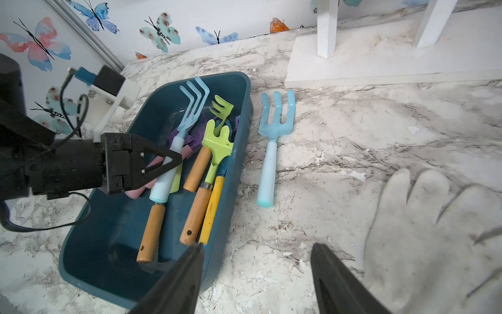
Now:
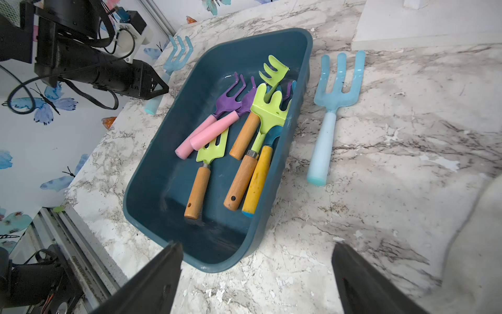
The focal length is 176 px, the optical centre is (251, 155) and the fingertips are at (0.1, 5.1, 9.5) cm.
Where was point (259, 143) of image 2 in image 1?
[212, 174]
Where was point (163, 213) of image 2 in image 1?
[112, 262]
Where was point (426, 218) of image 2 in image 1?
[349, 222]
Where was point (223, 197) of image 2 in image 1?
[179, 233]
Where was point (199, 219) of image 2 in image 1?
[154, 261]
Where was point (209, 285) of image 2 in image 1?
out of view
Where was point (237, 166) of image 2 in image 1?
[192, 199]
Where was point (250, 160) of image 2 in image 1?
[204, 191]
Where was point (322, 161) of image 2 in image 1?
[268, 184]
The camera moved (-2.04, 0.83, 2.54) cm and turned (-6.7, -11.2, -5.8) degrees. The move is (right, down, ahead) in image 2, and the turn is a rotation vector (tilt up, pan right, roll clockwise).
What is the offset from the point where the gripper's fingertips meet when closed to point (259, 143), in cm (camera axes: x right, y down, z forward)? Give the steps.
In image 1: (212, 174)
Lens distortion: small
Corrected for the turn = (212, 174) rotated by (6.7, 11.2, 5.8) degrees = (246, 151)
Disparity in x = 246 - 259 = -13 px
Pixels from centre = 246 - 251 = -5 px
Depth = (focal length × move right - pixels from centre × move ahead) / disparity = (176 × (-2.04) - (-5) × 2.54) / (-13) = (-359.04 - (-12.7)) / (-13) = -346.34 / (-13) = 26.6 cm
Right of the camera = (x - centre x) × depth / focal length = (259 - 251) × 26.6 / 176 = 1.2 cm
Down from the camera = (y - centre y) × depth / focal length = (143 - 155) × 26.6 / 176 = -1.8 cm
Offset = (right, down, depth) - fingertips = (1.2, -1.8, 26.6) - (0.1, 5.1, 9.5) = (1.1, -6.9, 17.1) cm
Between the fingers? no
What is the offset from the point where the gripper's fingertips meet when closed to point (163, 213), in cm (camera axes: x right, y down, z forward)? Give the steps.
In image 1: (112, 262)
Lens distortion: small
Corrected for the turn = (112, 262) rotated by (6.7, 11.2, 5.8) degrees = (159, 215)
Disparity in x = 159 - 163 = -4 px, too small to triangulate
Estimated depth ≈ 30.8 cm
Right of the camera ≈ -15.5 cm
Down from the camera ≈ 9.4 cm
Offset = (right, down, depth) - fingertips = (-15.5, 9.4, 30.8) - (0.1, 5.1, 9.5) = (-15.6, 4.3, 21.3) cm
Between the fingers? no
